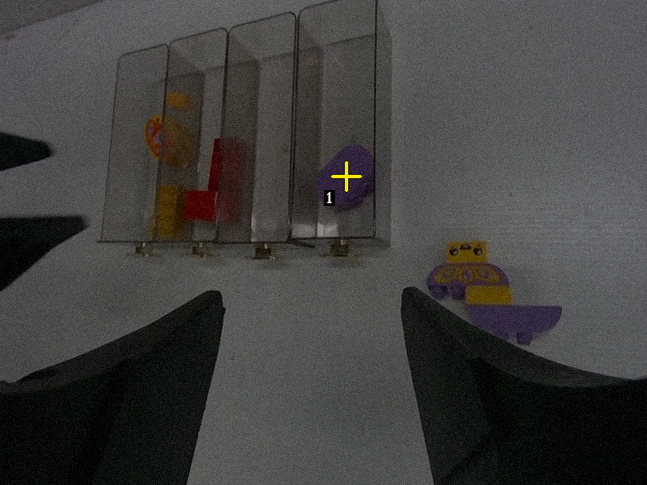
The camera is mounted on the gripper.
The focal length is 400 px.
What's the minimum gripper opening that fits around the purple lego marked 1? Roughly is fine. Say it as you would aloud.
six centimetres
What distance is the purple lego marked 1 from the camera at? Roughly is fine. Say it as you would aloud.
thirty-seven centimetres
